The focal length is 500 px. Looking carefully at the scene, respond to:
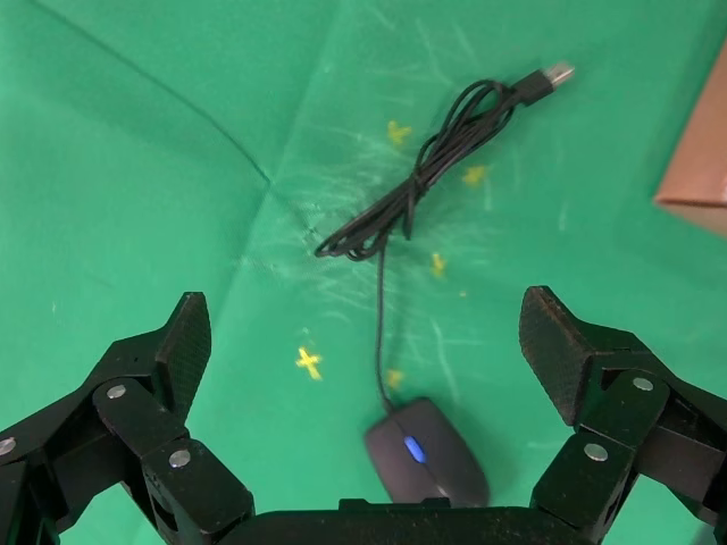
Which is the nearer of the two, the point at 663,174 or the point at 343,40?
the point at 343,40

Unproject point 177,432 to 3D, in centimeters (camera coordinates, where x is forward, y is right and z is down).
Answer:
(8.5, -3.3, 2.8)

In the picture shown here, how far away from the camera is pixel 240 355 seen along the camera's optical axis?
29.7cm

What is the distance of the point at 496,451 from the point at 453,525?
1.056 ft

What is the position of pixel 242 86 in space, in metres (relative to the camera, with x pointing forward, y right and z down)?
(0.267, -0.066, -0.101)

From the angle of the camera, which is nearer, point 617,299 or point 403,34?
point 403,34

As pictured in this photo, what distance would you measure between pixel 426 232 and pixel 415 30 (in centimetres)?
11.7

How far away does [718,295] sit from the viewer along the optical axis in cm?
38.4

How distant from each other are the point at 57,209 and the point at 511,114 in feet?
0.867

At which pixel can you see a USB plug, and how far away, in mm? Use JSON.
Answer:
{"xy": [554, 74], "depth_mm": 307}

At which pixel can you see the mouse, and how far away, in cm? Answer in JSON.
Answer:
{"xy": [425, 461], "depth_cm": 32.8}

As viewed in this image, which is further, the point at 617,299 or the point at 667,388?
the point at 617,299

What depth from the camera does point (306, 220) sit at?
11.42 inches

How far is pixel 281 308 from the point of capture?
29.7 centimetres

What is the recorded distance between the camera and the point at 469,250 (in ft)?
1.053

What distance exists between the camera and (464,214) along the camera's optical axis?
315 mm

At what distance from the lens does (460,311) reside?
32.9cm

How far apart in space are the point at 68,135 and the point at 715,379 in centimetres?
48.1

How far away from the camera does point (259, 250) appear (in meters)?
0.287
